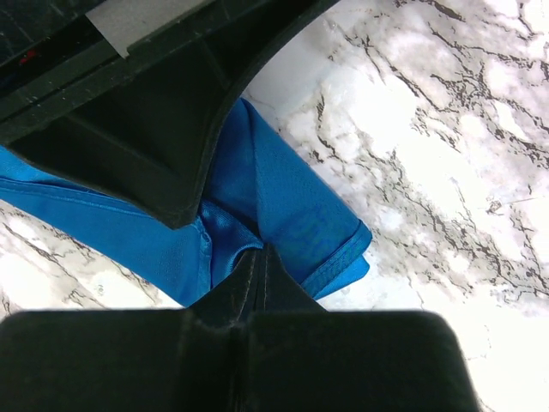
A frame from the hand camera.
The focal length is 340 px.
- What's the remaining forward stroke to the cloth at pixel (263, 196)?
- 0.015 metres in the pointing direction.
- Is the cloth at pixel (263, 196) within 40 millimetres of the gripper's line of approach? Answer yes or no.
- Yes.
